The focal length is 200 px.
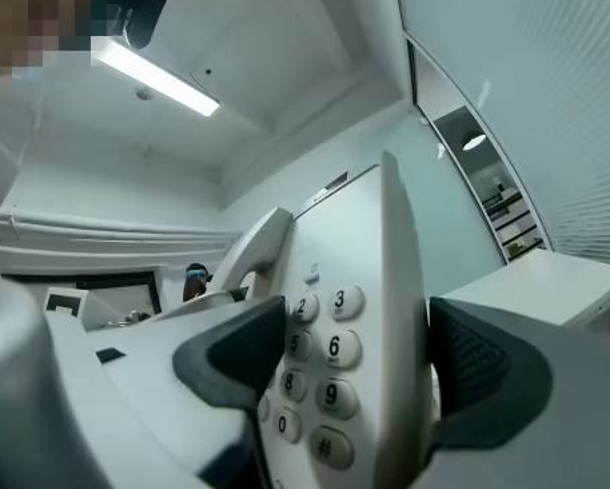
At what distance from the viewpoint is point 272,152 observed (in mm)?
2575

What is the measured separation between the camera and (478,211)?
1319mm

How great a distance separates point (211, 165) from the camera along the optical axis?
10.180ft

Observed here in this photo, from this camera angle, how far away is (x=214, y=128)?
241.6 centimetres

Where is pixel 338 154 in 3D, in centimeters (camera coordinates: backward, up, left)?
(-200.1, 96.7, -33.5)

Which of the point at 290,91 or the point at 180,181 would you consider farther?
the point at 180,181

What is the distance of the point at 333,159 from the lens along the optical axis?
2042 millimetres

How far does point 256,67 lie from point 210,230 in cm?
199.1

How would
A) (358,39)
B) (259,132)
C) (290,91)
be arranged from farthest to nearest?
(259,132)
(290,91)
(358,39)

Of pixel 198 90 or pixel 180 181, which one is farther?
pixel 180 181

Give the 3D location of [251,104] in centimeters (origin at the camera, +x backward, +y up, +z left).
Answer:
(-222.2, 172.2, 77.0)

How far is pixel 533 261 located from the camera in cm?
56.6

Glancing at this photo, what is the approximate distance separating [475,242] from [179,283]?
340.2 cm

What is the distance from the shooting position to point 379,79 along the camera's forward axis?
174.3 centimetres

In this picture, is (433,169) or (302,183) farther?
(302,183)

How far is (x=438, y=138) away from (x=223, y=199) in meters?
3.081

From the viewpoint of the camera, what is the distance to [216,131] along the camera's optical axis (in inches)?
97.38

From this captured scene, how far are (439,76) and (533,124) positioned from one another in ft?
6.392

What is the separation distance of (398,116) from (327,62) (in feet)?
3.911

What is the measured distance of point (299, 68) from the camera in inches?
73.15

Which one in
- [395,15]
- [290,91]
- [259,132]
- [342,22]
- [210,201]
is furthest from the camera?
[210,201]

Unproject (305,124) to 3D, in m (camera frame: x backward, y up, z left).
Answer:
(-2.289, 1.497, 0.055)

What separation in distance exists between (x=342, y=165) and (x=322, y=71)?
1.331m
